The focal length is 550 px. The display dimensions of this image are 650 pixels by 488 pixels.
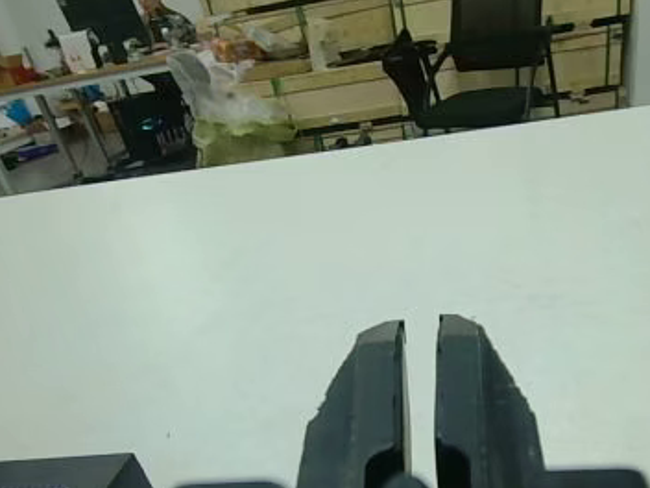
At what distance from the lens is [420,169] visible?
1.797ft

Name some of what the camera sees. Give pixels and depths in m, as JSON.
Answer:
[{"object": "distant seated person", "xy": [154, 8], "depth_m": 4.036}]

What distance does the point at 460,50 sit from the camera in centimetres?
245.8

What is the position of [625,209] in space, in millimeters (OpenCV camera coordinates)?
(205, -26, 360)

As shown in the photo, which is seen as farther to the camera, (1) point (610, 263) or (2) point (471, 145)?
(2) point (471, 145)

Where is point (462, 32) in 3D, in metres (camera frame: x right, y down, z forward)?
(0.585, -0.879, 2.448)

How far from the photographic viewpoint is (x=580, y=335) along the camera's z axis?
24.2 cm

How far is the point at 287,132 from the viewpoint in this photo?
2.724 meters

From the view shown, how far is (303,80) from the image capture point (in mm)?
2837

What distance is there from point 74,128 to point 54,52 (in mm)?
723

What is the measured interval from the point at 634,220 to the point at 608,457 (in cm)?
21.8

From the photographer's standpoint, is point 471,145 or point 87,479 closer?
point 87,479

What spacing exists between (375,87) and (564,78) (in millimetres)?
893

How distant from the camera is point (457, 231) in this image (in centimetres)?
38.7

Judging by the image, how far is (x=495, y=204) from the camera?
41.9 centimetres

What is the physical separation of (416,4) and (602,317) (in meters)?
2.802

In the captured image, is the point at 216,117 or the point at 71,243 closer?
the point at 71,243

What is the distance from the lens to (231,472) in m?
0.216
